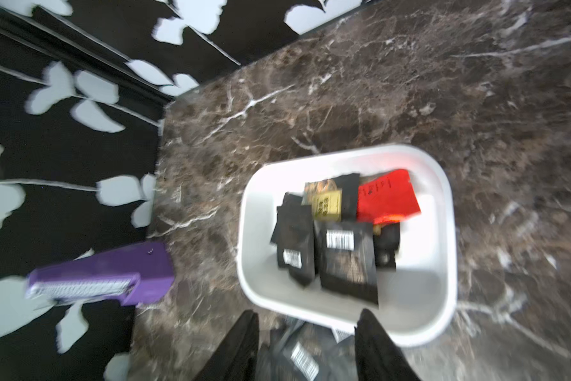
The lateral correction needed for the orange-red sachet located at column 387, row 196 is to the right.
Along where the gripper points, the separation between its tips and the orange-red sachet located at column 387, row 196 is 14.6 centimeters.
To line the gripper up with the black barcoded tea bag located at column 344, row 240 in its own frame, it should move 4.4 centimeters right and 6.5 centimeters down.
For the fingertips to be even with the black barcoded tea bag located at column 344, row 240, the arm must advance 13.4 centimeters.
